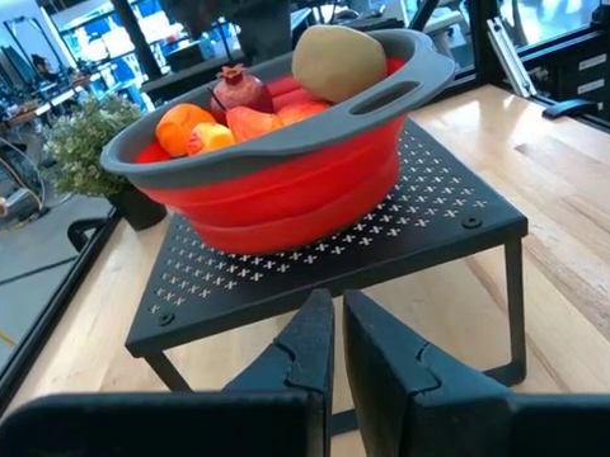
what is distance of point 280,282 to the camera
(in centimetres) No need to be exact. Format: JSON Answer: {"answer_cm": 23}
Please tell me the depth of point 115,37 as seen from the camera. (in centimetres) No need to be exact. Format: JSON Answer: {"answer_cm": 488}
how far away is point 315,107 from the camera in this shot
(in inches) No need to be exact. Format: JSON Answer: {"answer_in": 11}
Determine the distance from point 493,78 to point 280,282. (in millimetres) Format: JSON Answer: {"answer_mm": 701}
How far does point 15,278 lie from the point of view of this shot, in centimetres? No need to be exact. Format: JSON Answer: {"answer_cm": 307}
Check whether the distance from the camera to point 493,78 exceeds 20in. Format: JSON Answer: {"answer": true}
